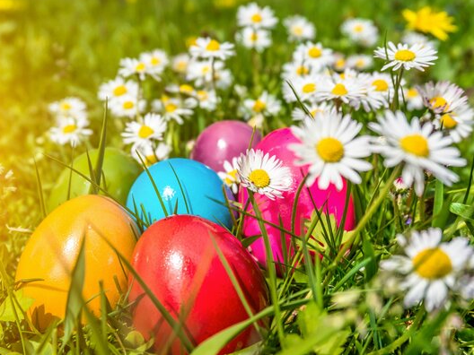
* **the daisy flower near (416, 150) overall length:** 3 cm.
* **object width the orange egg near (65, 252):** 4 cm.
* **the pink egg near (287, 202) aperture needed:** 5 cm.
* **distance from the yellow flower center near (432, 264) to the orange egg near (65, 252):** 13 cm.
